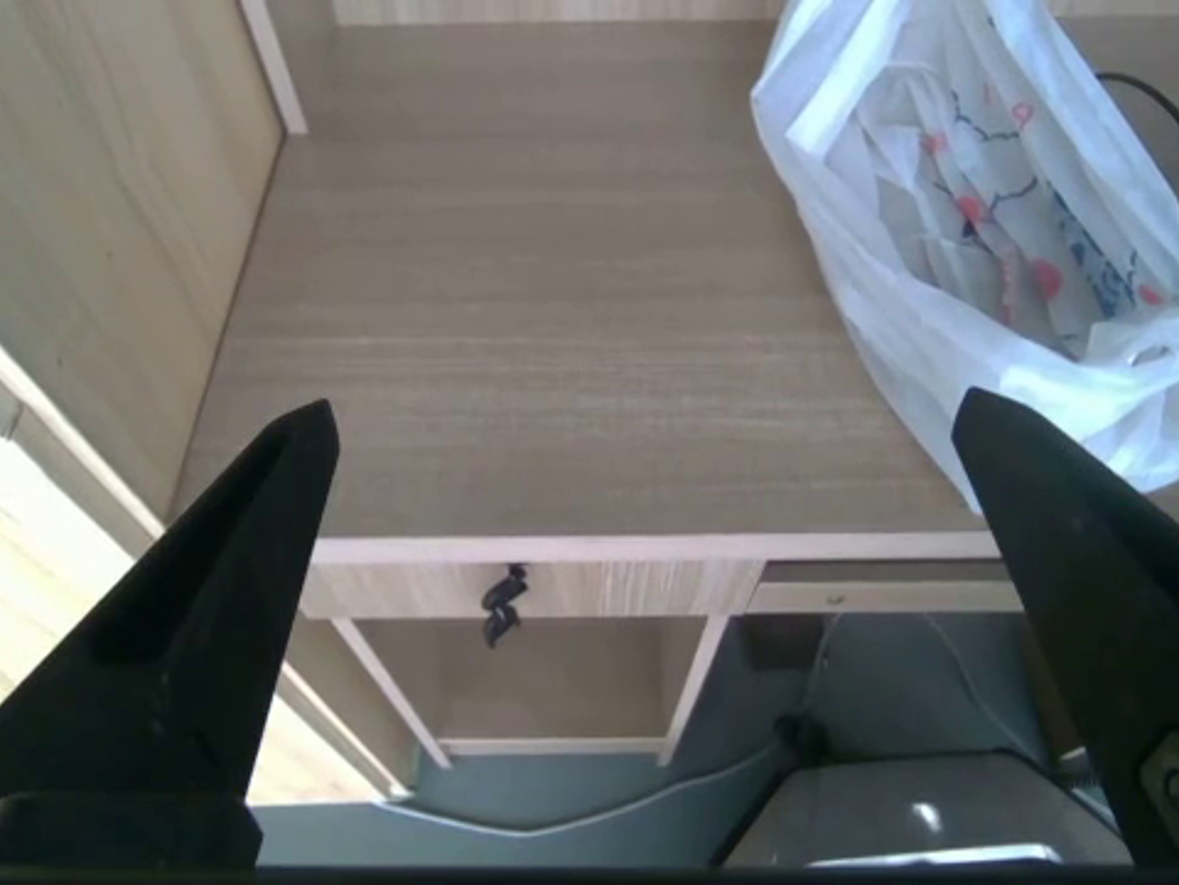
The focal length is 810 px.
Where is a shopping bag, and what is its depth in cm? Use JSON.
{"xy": [1010, 222], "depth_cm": 49.6}
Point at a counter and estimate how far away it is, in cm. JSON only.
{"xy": [517, 320], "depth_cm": 47.7}
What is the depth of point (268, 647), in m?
0.101
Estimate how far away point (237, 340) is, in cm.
46.8
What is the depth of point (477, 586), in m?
0.479
